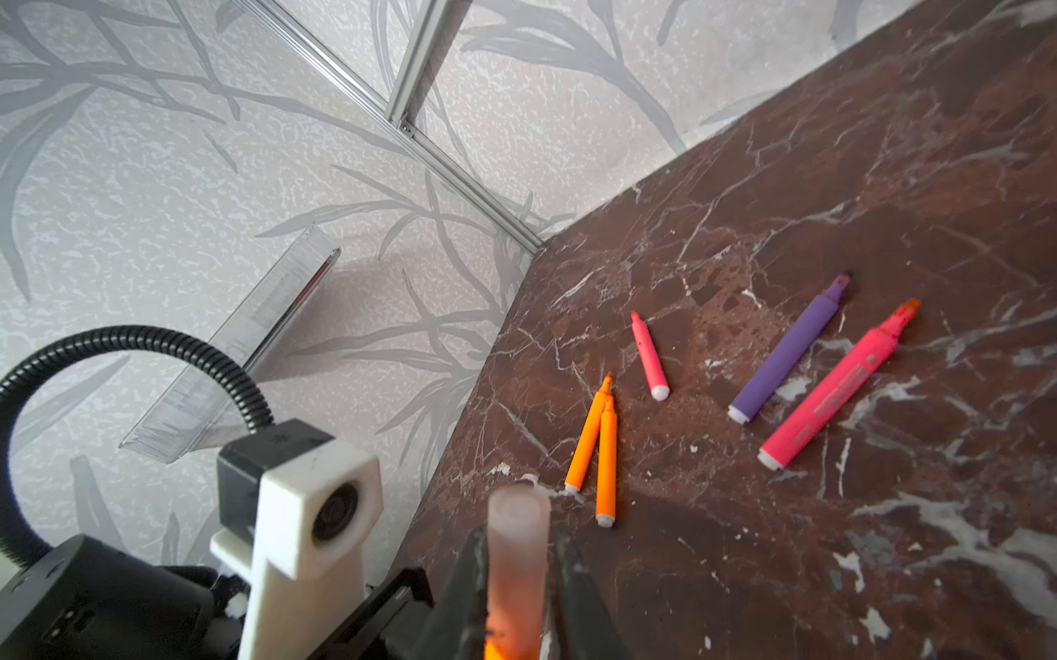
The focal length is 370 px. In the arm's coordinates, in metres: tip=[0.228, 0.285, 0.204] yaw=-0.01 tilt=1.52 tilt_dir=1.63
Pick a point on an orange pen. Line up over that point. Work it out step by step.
Orange pen: pixel (589, 436)
Where the gripper would land: below the picture
Offset right in the picture ≈ -0.092 m
Offset up in the picture ≈ 0.210 m
Picture right, in the arm's axes = (cos(yaw), sin(yaw)) = (cos(-0.01), sin(-0.01)) = (1.000, -0.010)
Picture up, in the arm's axes = (-sin(yaw), cos(yaw)) = (0.010, 1.000)
Move = offset right · picture right + offset up · picture up = -0.092 · (1.000, -0.010) + 0.210 · (0.010, 1.000) = (-0.090, 0.211) m
Goal = tip + move = (0.228, 0.285) + (-0.090, 0.211) = (0.138, 0.496) m
Length of the move = √((-0.090)² + 0.211²) = 0.229 m
Lined up before moving (within 0.02 m)? 0.229 ≥ 0.02, so no
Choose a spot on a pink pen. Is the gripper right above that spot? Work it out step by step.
Pink pen: pixel (878, 342)
Where the gripper would land: below the picture
Offset right in the picture ≈ 0.117 m
Offset up in the picture ≈ 0.125 m
Picture right, in the arm's axes = (cos(yaw), sin(yaw)) = (cos(-0.01), sin(-0.01)) = (1.000, -0.010)
Picture up, in the arm's axes = (-sin(yaw), cos(yaw)) = (0.010, 1.000)
Move = offset right · picture right + offset up · picture up = 0.117 · (1.000, -0.010) + 0.125 · (0.010, 1.000) = (0.118, 0.124) m
Goal = tip + move = (0.228, 0.285) + (0.118, 0.124) = (0.346, 0.409) m
Length of the move = √(0.118² + 0.124²) = 0.171 m
Lined up (within 0.02 m)? 0.171 ≥ 0.02, so no
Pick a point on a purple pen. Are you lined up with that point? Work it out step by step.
Purple pen: pixel (805, 331)
Where the gripper would land: below the picture
Offset right in the picture ≈ 0.098 m
Offset up in the picture ≈ 0.162 m
Picture right, in the arm's axes = (cos(yaw), sin(yaw)) = (cos(-0.01), sin(-0.01)) = (1.000, -0.010)
Picture up, in the arm's axes = (-sin(yaw), cos(yaw)) = (0.010, 1.000)
Move = offset right · picture right + offset up · picture up = 0.098 · (1.000, -0.010) + 0.162 · (0.010, 1.000) = (0.100, 0.161) m
Goal = tip + move = (0.228, 0.285) + (0.100, 0.161) = (0.328, 0.446) m
Length of the move = √(0.100² + 0.161²) = 0.190 m
Lined up (within 0.02 m)? 0.190 ≥ 0.02, so no
